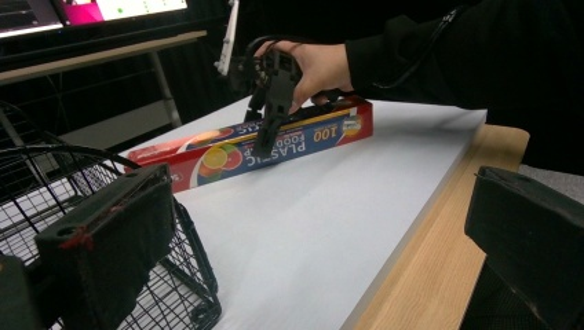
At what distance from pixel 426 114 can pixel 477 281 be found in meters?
0.325

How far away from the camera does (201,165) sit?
1.263 ft

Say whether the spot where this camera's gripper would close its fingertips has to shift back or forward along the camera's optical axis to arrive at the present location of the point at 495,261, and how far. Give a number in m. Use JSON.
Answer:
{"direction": "back", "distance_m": 0.034}

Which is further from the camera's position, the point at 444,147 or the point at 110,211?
the point at 444,147

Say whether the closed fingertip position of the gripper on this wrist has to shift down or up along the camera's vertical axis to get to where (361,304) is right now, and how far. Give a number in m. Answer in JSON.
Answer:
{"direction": "down", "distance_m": 0.097}

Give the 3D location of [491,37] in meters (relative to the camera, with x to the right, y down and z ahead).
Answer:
(0.206, -0.132, 0.307)

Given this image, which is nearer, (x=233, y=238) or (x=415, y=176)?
(x=233, y=238)

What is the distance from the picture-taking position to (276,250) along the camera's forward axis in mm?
276

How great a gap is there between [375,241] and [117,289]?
23.7 centimetres

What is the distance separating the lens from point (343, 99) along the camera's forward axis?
0.456 metres

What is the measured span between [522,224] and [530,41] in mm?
310

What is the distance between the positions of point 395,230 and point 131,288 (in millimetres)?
249

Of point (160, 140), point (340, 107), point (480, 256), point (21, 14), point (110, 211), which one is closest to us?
point (110, 211)

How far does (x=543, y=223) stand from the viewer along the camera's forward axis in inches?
2.55

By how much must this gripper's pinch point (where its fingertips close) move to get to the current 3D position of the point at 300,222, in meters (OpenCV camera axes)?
(-0.001, 0.051, 0.192)

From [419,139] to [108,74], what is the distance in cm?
172.2

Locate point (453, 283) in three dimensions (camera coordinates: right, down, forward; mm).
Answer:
(130, 96, 239)

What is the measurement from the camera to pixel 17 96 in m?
1.457

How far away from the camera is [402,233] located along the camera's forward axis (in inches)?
10.77

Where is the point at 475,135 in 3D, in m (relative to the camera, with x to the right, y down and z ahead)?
(0.269, -0.044, 0.436)

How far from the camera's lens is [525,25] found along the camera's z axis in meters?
0.287

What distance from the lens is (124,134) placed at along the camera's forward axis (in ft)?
5.519

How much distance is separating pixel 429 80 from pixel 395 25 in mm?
79

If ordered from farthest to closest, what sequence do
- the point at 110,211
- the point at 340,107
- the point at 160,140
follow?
the point at 160,140 → the point at 340,107 → the point at 110,211

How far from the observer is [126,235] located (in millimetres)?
67

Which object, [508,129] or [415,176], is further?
[508,129]

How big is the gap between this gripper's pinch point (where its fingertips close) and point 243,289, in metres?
0.166
